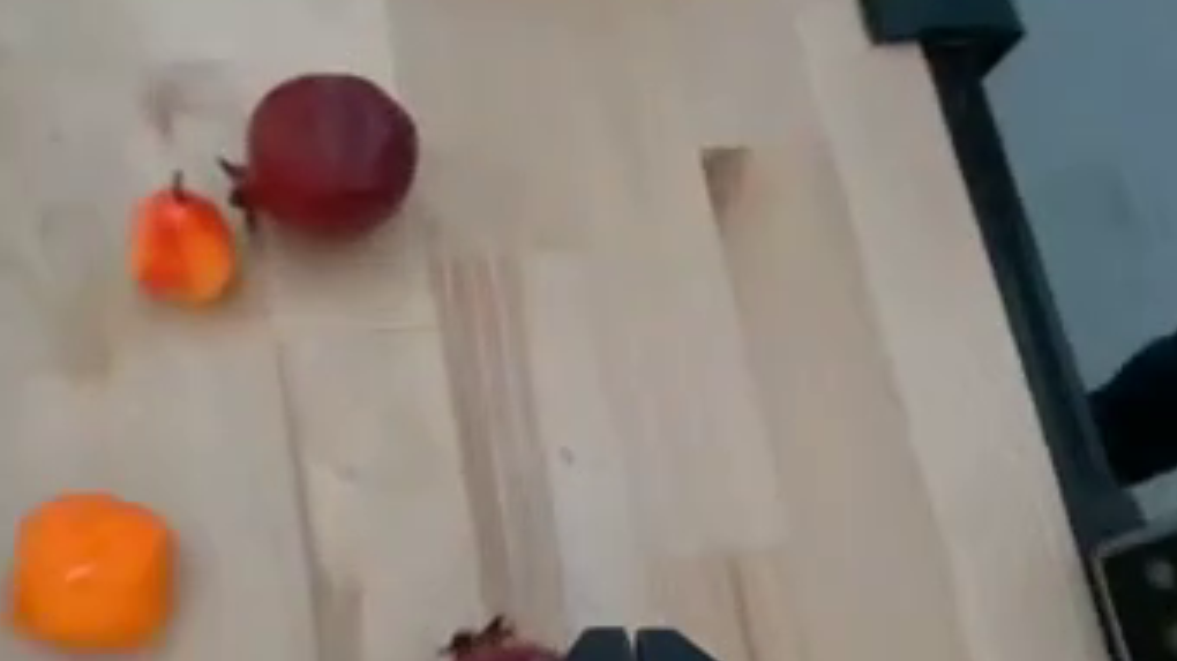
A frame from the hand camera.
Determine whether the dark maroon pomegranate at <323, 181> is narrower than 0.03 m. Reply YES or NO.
NO
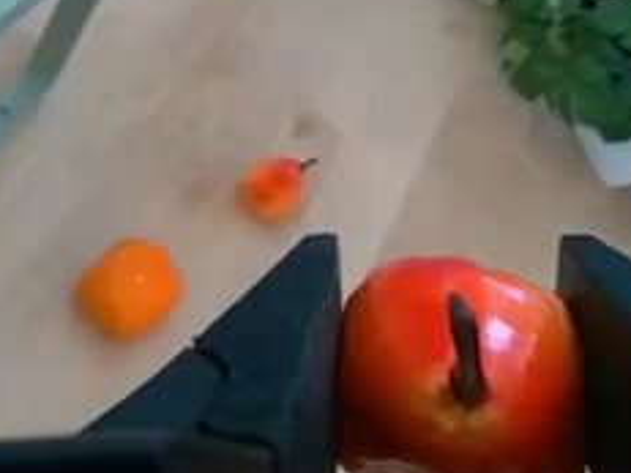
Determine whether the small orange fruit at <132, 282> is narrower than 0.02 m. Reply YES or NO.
NO
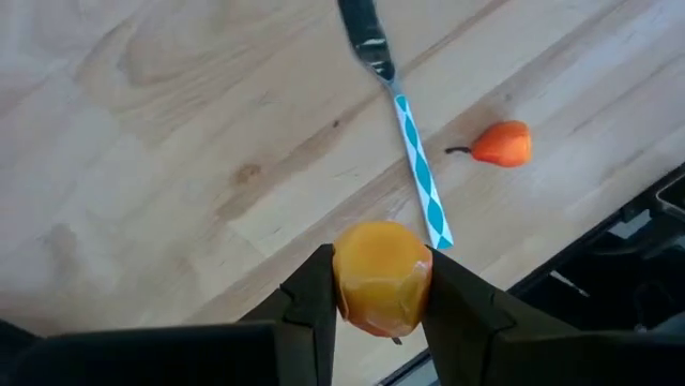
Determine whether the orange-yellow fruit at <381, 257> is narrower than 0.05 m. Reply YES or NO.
YES
